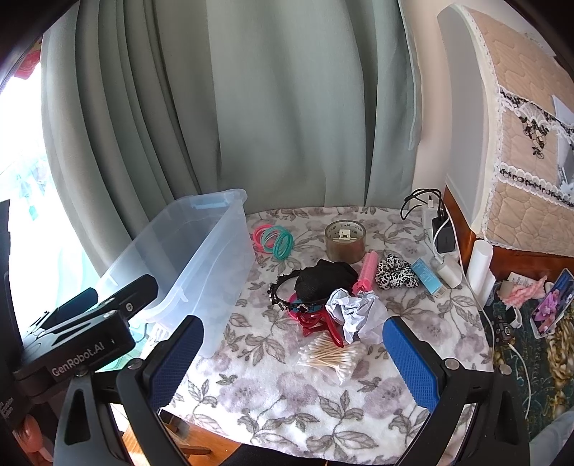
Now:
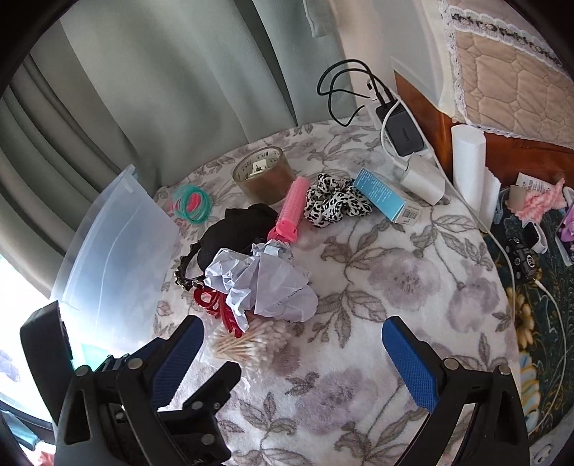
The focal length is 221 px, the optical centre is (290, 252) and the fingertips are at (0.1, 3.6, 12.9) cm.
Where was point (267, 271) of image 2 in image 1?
[374, 308]
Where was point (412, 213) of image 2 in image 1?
[442, 291]
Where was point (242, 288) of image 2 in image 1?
[361, 315]
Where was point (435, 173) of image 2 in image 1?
[458, 268]
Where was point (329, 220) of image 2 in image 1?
[392, 286]
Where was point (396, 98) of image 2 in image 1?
[447, 213]
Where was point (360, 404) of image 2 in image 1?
[405, 397]
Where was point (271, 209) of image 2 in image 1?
[351, 268]
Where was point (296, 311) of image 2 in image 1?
[375, 337]
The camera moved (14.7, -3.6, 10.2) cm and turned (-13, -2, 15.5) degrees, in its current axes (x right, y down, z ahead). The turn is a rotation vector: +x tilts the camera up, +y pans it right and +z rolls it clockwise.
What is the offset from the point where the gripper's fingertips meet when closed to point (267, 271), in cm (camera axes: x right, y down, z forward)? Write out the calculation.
In image 1: (374, 308)
Lens distortion: too large to triangulate
Depth: about 17.1 cm
Right of the camera = (x - centre x) * depth / focal length = (267 - 290) * 17.1 / 221 = -1.8 cm
Down from the camera = (y - centre y) * depth / focal length = (271 - 252) * 17.1 / 221 = 1.5 cm
Offset = (right, down, depth) - fingertips = (-1.8, 1.5, 17.1) - (0.1, 3.6, 12.9) = (-1.9, -2.1, 4.2) cm
Between the fingers? no
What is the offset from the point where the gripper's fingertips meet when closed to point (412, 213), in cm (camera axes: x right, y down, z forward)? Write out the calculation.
In image 1: (442, 291)
Lens distortion: too large to triangulate
Depth: about 20.5 cm
Right of the camera: about 12.9 cm
Down from the camera: about -4.1 cm
Offset = (right, down, depth) - fingertips = (12.9, -4.1, 20.5) - (0.1, 3.6, 12.9) = (12.8, -7.7, 7.6) cm
Between the fingers? no
